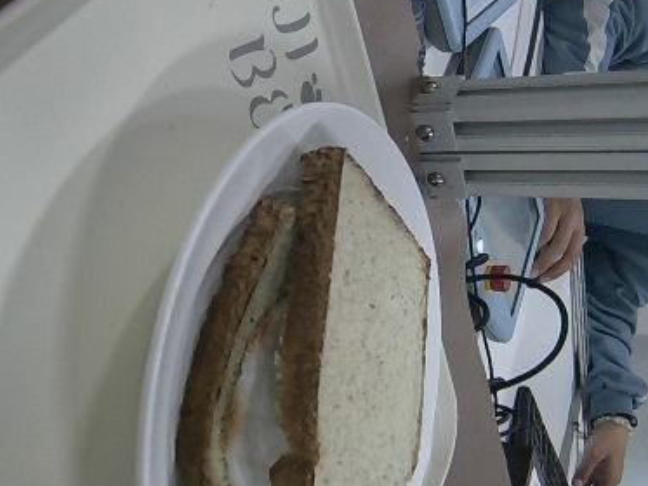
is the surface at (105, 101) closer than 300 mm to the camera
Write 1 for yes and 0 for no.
1
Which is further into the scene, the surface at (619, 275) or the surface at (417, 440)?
The surface at (619, 275) is further.
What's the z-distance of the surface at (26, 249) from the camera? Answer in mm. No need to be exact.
That's 218 mm.
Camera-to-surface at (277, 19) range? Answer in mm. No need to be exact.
Around 327 mm.
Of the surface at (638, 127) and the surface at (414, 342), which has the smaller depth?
The surface at (414, 342) is in front.
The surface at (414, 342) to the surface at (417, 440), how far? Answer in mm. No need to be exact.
Approximately 41 mm.
